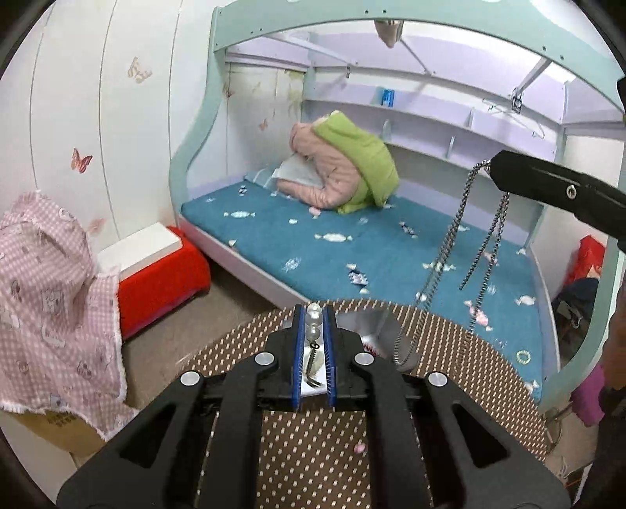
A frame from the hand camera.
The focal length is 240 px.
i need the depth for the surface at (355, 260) approx. 975 mm
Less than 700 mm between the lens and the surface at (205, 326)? no
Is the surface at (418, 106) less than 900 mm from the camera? no
